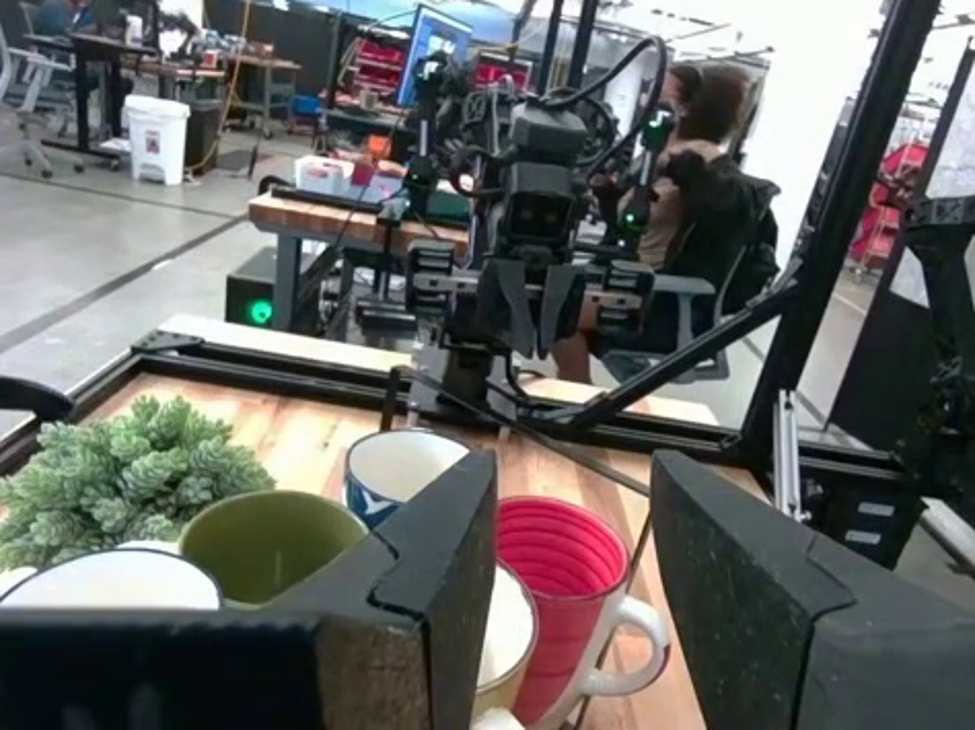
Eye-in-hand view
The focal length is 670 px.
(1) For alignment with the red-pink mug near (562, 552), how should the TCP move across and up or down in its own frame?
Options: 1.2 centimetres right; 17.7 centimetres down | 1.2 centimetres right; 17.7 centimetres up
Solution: 1.2 centimetres right; 17.7 centimetres down
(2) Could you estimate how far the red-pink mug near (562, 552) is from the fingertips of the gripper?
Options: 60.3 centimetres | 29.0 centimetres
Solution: 29.0 centimetres
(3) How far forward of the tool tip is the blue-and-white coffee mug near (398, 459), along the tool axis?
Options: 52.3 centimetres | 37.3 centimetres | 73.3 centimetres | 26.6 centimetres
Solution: 26.6 centimetres
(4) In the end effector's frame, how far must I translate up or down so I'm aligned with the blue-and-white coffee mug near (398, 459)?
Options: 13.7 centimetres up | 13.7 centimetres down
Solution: 13.7 centimetres down
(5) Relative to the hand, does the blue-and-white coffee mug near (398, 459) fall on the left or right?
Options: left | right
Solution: left
